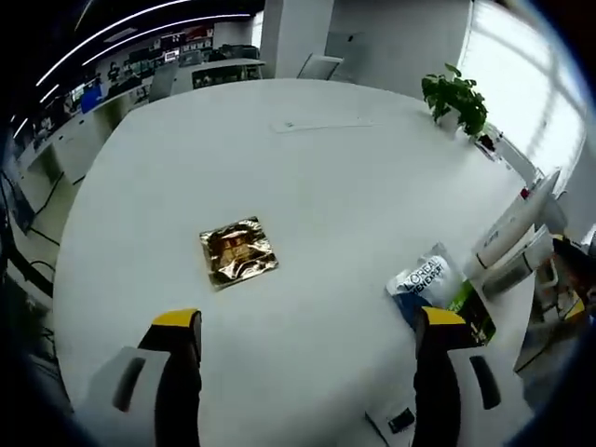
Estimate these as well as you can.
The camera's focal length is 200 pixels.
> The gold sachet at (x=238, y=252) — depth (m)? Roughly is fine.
0.18
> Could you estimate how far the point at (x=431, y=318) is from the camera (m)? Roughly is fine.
0.08
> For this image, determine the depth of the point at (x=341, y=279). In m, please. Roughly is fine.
0.17
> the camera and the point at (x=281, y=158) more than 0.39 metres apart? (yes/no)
No
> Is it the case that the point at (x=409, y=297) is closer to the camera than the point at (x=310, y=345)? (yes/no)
No
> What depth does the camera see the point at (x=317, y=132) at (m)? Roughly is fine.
0.36
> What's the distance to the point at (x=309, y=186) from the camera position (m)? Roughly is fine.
0.25
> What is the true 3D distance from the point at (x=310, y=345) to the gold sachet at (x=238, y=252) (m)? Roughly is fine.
0.11
